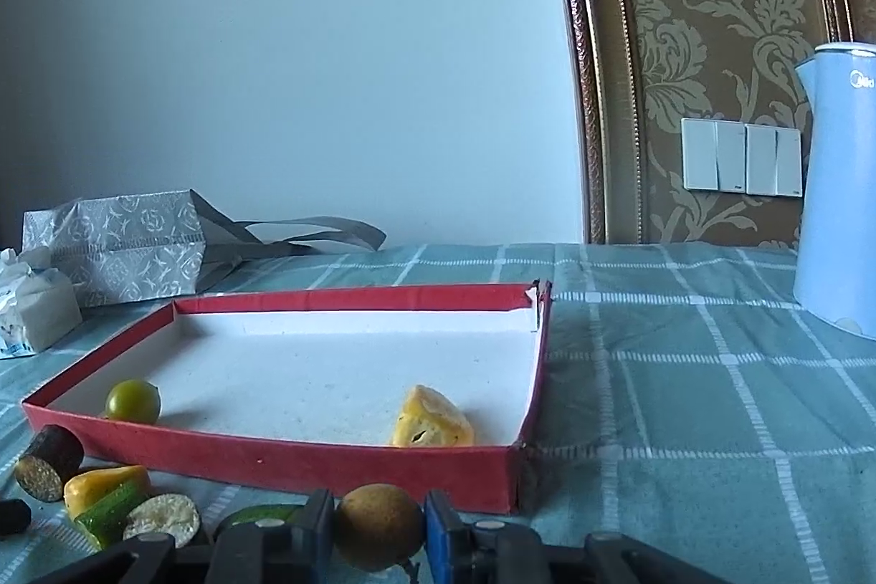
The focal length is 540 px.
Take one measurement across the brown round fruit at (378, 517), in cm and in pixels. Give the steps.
Real span ≈ 2.1 cm
Opposite edges: (378, 484), (378, 570)
Apparent span = 570 − 484 = 86 px
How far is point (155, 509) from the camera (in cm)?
20.0
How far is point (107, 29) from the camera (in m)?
0.742
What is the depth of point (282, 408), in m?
0.320
